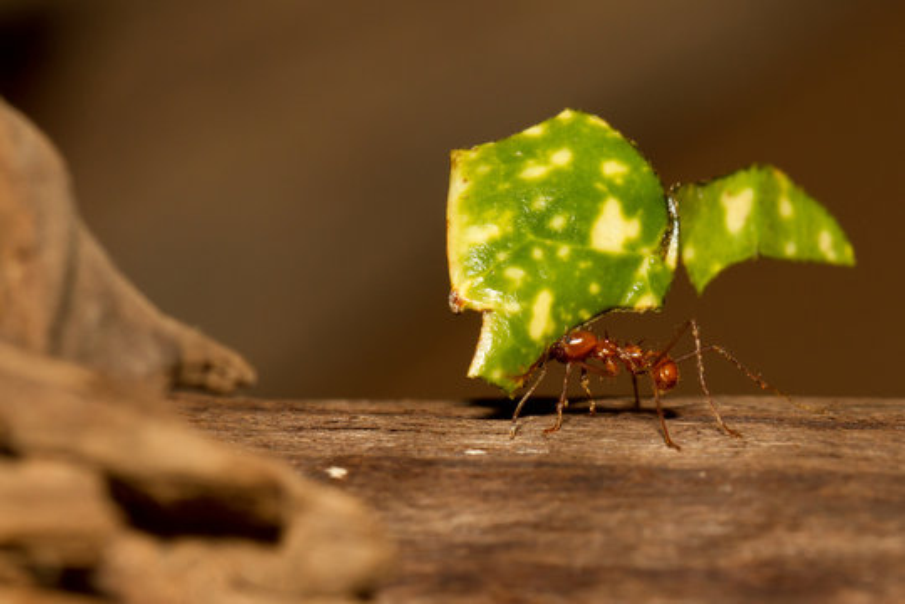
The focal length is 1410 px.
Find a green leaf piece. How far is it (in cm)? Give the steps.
Location: (555, 237)
Opposite edges: (471, 374), (622, 136)
Size in pixels = √((622 − 471)² + (374 − 136)²) = 282 px
Actual size ≈ 1.4 cm
Depth = focal length × actual size ÷ size in pixels = 1410 × 1.4 ÷ 282 = 7.0 cm
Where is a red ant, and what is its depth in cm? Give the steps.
Location: (634, 363)
Opposite edges: (533, 369), (785, 396)
Size in pixels = √((785 − 533)² + (396 − 369)²) = 253 px
Actual size ≈ 1.6 cm
Depth = focal length × actual size ÷ size in pixels = 1410 × 1.6 ÷ 253 = 8.9 cm
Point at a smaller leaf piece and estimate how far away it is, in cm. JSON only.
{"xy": [755, 223], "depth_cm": 7.4}
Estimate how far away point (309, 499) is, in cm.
5.4
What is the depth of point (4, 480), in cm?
5.3
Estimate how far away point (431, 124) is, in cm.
11.7
